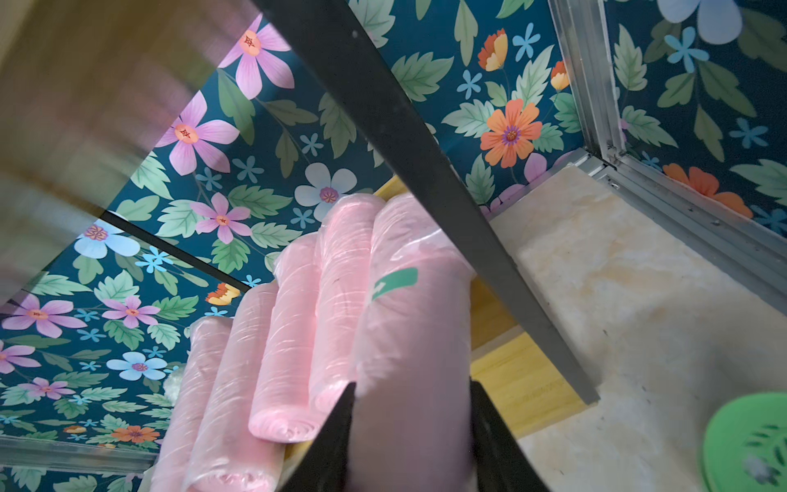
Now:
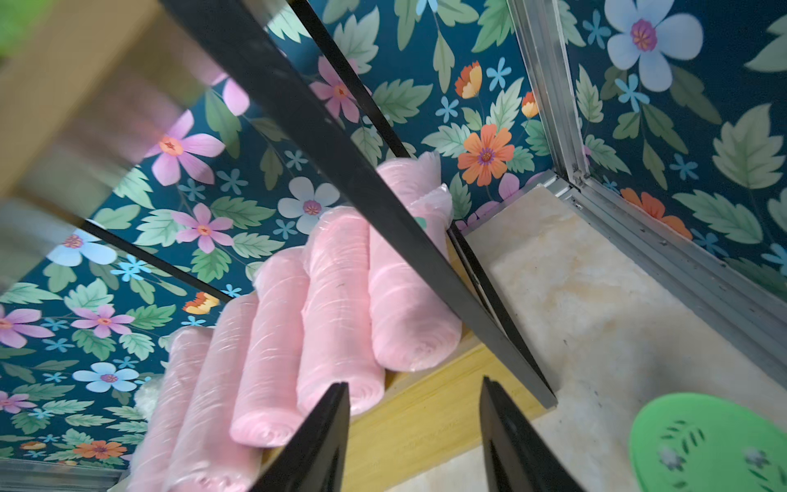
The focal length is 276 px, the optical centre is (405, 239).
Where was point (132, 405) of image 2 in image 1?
[162, 393]
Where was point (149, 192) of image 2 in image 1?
[167, 182]
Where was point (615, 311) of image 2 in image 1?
[664, 298]
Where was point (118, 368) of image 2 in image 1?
[148, 357]
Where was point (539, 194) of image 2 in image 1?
[569, 174]
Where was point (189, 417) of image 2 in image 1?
[209, 409]
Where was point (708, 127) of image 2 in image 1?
[785, 80]
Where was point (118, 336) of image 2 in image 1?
[146, 326]
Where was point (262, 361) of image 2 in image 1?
[281, 352]
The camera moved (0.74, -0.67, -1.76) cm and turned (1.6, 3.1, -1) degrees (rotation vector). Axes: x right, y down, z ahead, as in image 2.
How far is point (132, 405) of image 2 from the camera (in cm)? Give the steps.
In image 1: (162, 393)
Lens distortion: small, but non-square pixels can throw off triangulation
Depth ≈ 55.1 cm
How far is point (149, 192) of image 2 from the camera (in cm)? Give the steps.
In image 1: (167, 182)
Lens distortion: small
Corrected for the turn = (167, 182) rotated by (-1.6, -3.1, 1) degrees = (142, 183)
Disparity in y = 183 − 192 = -9 px, too small to triangulate
Depth ≈ 34.2 cm
